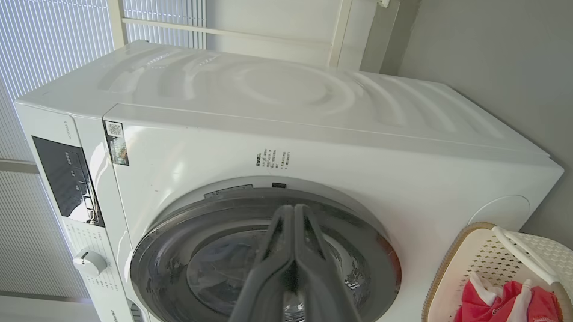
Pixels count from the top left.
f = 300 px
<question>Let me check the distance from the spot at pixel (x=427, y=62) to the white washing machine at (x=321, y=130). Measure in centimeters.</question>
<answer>66.3</answer>
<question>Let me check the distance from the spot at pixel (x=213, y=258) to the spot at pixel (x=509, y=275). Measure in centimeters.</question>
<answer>52.6</answer>
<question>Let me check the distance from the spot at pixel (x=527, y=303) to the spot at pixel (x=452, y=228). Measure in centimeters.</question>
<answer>15.0</answer>
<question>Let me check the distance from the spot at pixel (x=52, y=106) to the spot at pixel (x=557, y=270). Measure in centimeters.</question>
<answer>67.7</answer>
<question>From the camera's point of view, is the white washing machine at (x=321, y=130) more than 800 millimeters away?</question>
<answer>No</answer>
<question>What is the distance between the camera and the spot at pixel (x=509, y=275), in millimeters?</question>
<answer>506</answer>
